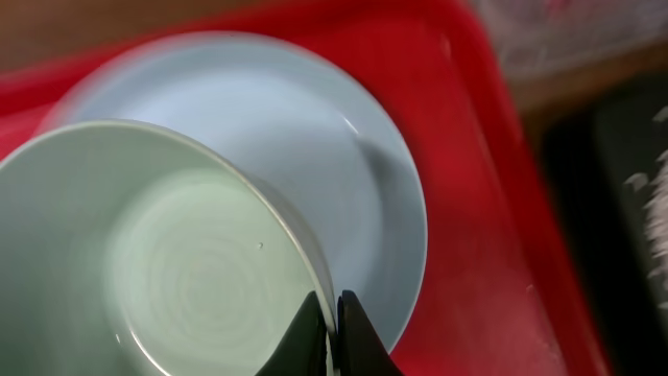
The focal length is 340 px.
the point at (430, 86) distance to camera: 7.5 inches.
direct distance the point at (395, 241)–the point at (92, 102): 6.3 inches.
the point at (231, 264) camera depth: 5.2 inches.
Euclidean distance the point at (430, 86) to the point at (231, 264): 5.6 inches.
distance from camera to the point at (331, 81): 6.6 inches.
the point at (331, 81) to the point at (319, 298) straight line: 4.5 inches.
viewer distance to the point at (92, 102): 6.2 inches.
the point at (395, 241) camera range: 6.7 inches.
